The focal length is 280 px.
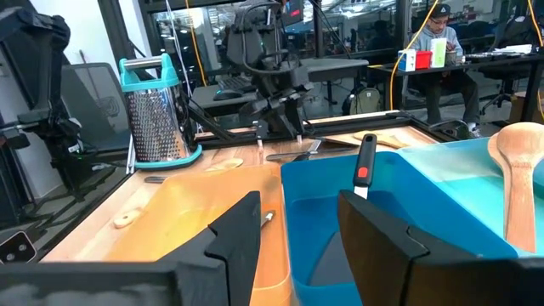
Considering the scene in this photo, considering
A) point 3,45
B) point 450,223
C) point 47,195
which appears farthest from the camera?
point 47,195

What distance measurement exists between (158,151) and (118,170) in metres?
0.188

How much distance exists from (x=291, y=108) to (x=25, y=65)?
2186 mm

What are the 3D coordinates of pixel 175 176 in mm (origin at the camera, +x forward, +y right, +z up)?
(452, -165, -36)

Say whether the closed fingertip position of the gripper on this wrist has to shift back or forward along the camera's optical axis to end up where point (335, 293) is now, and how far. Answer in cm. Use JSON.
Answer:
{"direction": "forward", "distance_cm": 11.3}

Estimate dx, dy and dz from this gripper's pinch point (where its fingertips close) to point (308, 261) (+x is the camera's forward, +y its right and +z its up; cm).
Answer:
(23.2, 2.9, -11.3)

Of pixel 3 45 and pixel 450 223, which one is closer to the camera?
pixel 450 223

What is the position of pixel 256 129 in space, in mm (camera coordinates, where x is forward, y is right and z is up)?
(850, -62, 76)

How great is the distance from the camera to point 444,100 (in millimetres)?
2955

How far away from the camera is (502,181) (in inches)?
17.58

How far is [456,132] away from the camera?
25.03 inches

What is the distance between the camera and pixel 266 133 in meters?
0.772

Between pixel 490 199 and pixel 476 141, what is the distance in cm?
9.9

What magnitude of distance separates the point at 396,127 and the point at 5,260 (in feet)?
2.708

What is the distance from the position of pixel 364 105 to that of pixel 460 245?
2.793 m

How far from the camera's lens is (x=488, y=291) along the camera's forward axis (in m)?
0.041

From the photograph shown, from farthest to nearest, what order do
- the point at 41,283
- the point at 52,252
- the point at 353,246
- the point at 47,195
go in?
the point at 47,195 > the point at 52,252 > the point at 353,246 > the point at 41,283

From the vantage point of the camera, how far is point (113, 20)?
64.1 cm

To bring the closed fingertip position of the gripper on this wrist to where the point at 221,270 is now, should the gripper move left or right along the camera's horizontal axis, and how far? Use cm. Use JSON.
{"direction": "left", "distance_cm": 2.2}

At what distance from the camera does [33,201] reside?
7.491ft

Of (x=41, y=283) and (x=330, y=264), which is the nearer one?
(x=41, y=283)

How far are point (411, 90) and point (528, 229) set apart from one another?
2953 mm

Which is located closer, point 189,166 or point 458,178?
point 458,178

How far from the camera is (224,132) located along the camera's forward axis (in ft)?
2.546

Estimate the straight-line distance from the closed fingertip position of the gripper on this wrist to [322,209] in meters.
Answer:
0.338

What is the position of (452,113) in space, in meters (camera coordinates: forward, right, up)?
(2.854, 1.825, 0.426)

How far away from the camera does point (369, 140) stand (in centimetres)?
45.5
